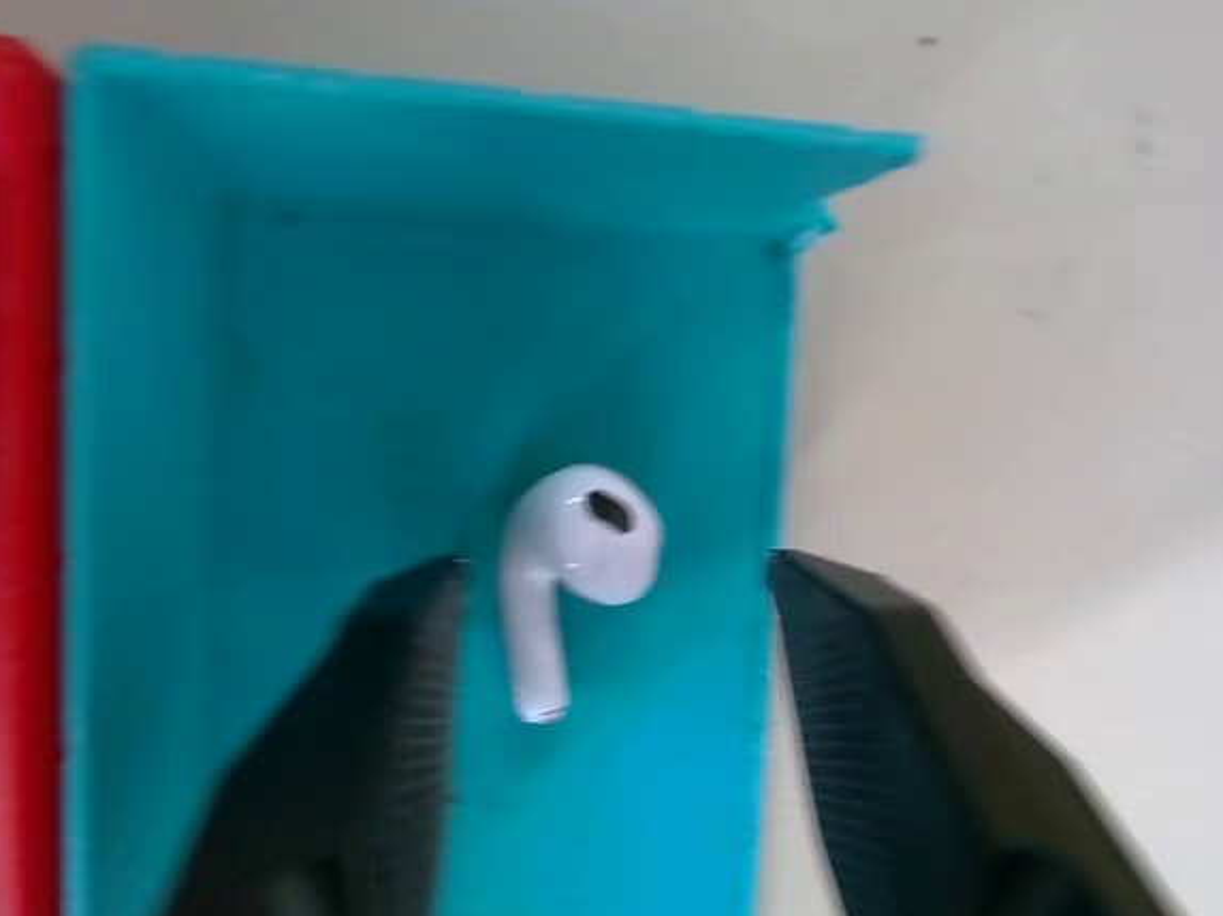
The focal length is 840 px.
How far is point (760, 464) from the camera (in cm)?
11.4
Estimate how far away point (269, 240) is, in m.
0.103
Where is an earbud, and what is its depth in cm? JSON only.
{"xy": [585, 534], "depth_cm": 9.9}
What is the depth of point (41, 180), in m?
0.077
